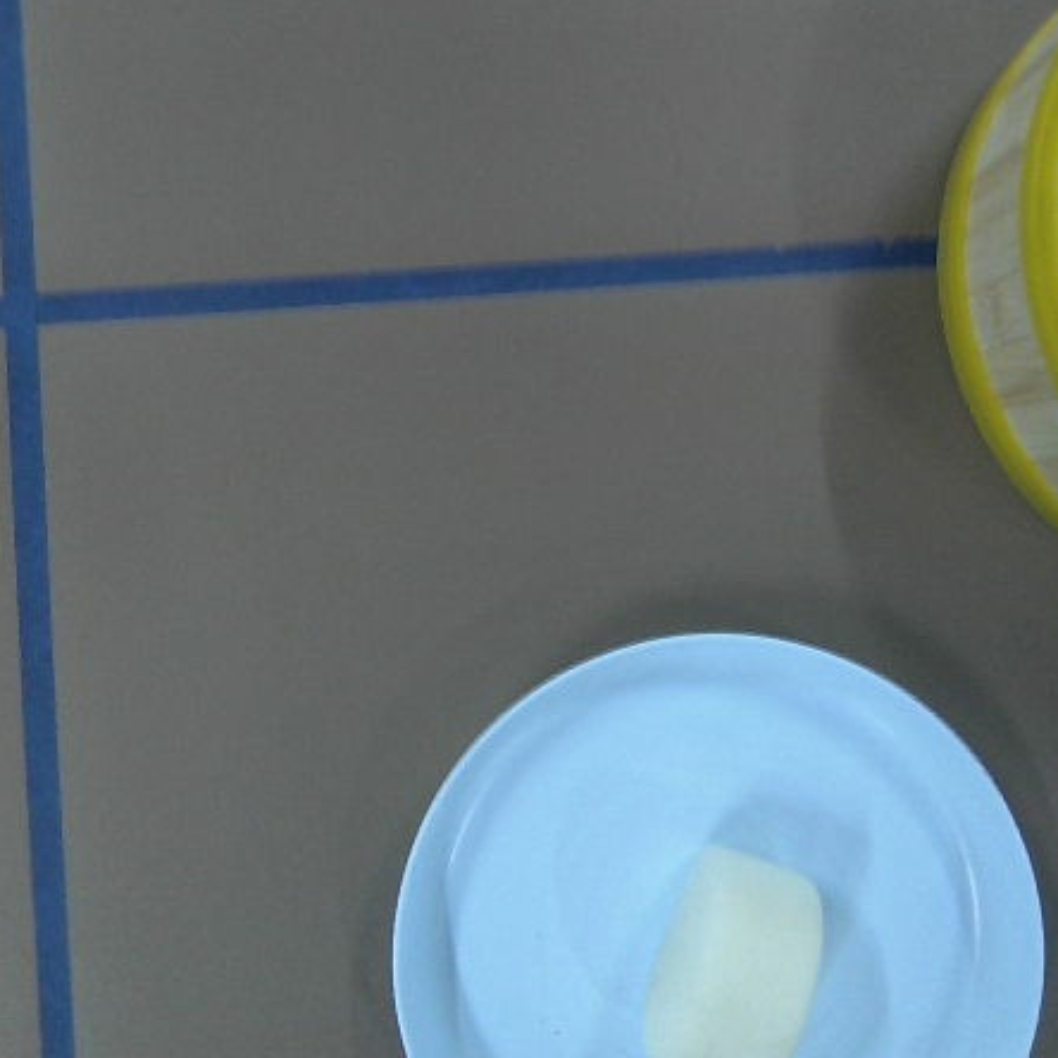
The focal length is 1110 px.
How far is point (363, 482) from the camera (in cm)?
33.7
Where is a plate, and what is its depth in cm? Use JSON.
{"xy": [673, 747], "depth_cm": 33.2}
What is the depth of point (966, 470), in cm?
33.9
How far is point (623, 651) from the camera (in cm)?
31.4
